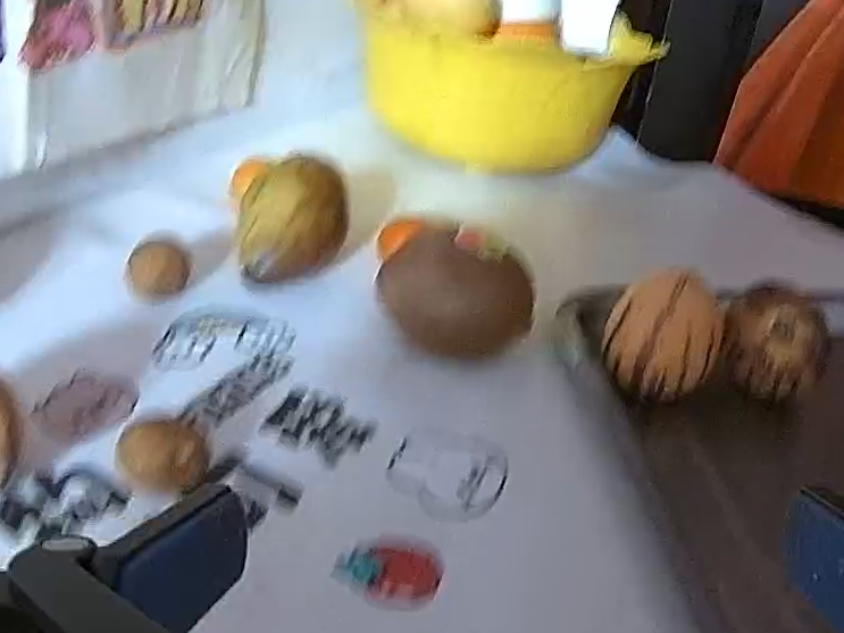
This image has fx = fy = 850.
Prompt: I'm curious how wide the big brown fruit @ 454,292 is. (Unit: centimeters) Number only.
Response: 5.5

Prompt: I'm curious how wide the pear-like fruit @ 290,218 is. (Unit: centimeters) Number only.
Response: 5.3

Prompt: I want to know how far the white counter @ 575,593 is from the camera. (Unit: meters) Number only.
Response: 0.248

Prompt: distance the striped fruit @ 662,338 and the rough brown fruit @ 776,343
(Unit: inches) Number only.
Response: 2.1

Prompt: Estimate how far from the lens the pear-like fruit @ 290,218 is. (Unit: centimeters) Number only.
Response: 35.8

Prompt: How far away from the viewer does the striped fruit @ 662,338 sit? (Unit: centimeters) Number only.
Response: 33.5

